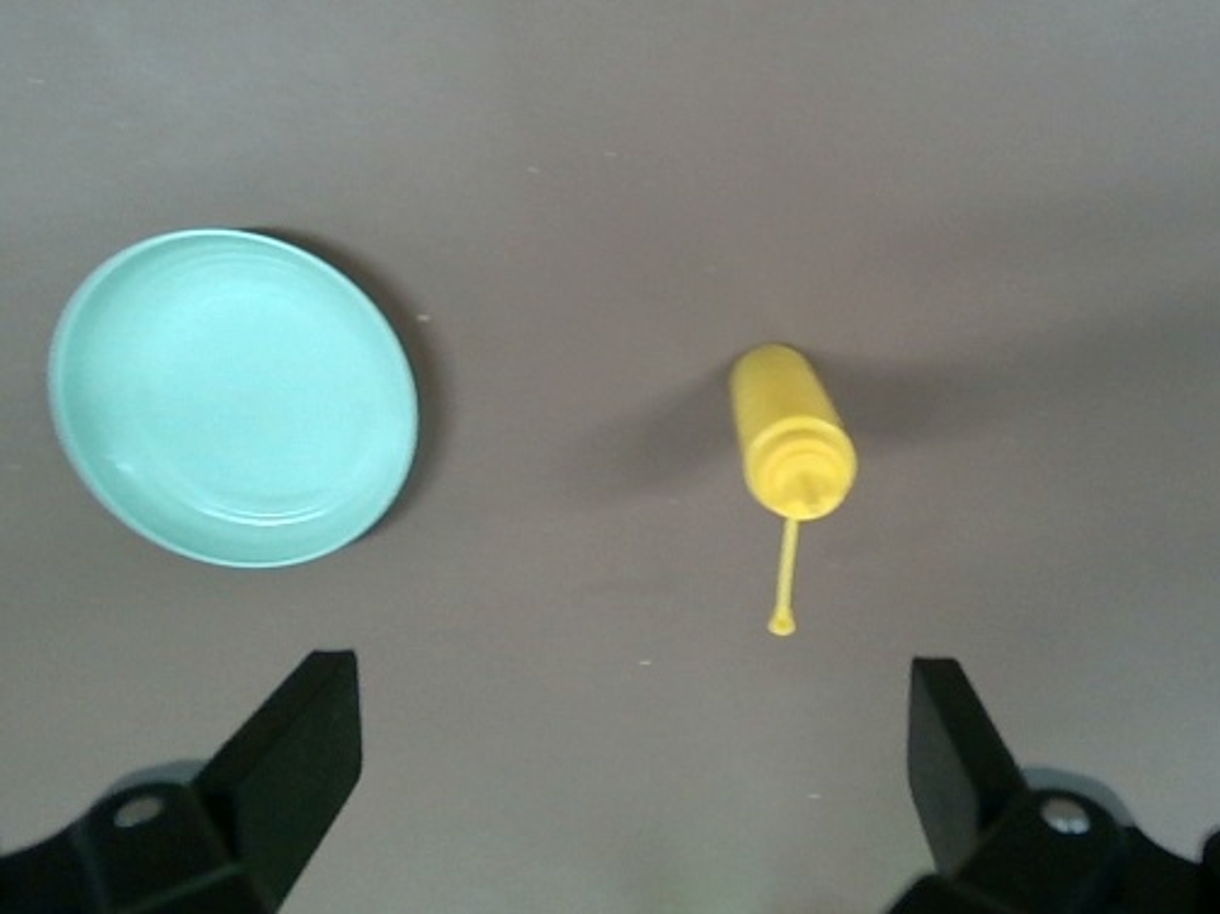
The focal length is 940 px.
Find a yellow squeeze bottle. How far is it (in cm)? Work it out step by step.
Location: (799, 452)
Edges: (752, 493), (852, 477)
Span in pixels = √((852 - 752)² + (493 - 477)²) = 101 px
Physical span ≈ 4.5 cm
Depth = focal length · physical span / span in pixels = 940 · 4.5 / 101 = 41.9 cm
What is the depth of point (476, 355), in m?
0.539
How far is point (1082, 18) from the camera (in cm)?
49.9
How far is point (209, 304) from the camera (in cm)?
51.9
